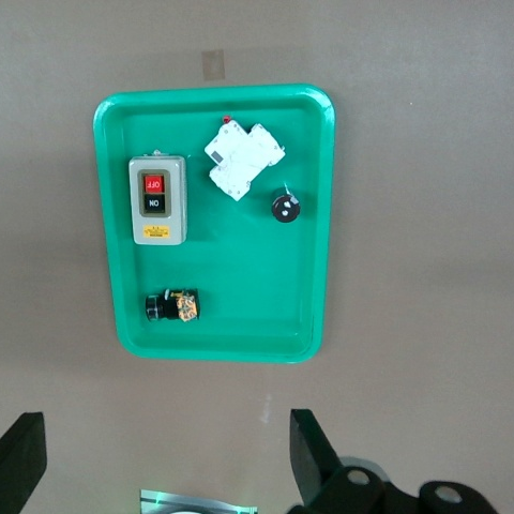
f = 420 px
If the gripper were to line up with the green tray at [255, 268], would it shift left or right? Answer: Right.
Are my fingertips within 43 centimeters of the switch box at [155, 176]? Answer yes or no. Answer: Yes.
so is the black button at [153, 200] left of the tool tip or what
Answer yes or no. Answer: Yes.
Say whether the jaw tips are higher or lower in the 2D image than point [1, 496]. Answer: Higher.
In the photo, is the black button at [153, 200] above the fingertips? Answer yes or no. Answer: Yes.
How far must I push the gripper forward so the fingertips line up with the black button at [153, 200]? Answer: ~30.6 centimeters.
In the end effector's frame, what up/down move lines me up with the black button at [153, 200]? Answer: 10.3 centimeters up.
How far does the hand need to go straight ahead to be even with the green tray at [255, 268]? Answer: ~36.4 centimeters.
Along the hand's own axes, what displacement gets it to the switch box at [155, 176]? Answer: 3.4 centimeters left; 12.9 centimeters up; 30.0 centimeters forward.
